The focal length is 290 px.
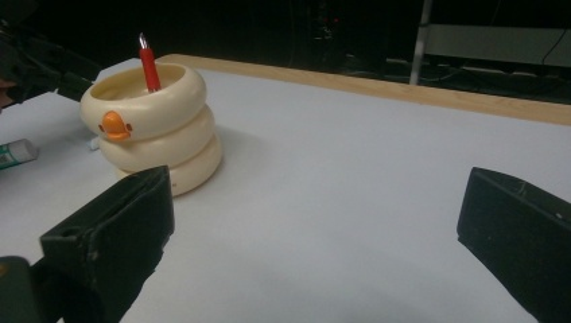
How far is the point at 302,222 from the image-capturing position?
0.777 ft

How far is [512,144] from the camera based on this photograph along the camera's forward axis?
28.9 centimetres

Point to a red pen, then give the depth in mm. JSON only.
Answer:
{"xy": [148, 66], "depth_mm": 267}

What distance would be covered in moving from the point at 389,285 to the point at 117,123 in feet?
0.721

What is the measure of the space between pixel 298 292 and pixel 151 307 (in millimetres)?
98

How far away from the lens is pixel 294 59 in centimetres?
158.7

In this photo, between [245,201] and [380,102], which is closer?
[245,201]

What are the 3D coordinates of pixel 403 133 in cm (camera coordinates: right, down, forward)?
(13.0, -3.1, 32.0)

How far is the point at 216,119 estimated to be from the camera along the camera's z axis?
386 mm

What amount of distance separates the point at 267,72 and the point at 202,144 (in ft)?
1.111

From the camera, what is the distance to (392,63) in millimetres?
1957

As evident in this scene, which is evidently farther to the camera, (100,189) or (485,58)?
(485,58)

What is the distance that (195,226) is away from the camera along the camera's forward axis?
0.799ft

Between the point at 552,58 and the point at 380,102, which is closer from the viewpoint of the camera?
the point at 380,102

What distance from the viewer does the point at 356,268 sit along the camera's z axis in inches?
7.92

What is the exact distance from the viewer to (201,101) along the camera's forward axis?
0.821 feet

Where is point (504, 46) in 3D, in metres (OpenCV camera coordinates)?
(1.020, -0.538, 1.343)

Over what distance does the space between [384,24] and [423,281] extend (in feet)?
5.491
